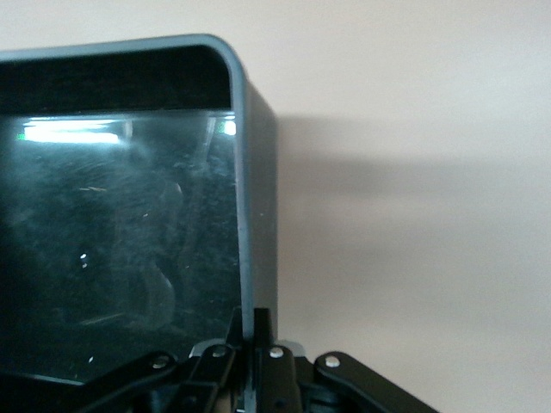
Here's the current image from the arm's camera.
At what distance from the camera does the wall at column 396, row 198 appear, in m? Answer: 0.293 meters
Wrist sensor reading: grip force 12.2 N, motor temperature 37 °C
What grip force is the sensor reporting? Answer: 12.2 N
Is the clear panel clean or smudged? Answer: Smudged and scratched
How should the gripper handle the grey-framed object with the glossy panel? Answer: Grip it gently by its frame and avoid pressing or scraping the glossy panel.
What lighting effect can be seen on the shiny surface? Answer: Bright white reflections of light
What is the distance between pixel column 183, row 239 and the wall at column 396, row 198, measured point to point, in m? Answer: 0.183 meters
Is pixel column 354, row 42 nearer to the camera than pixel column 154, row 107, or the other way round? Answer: pixel column 154, row 107
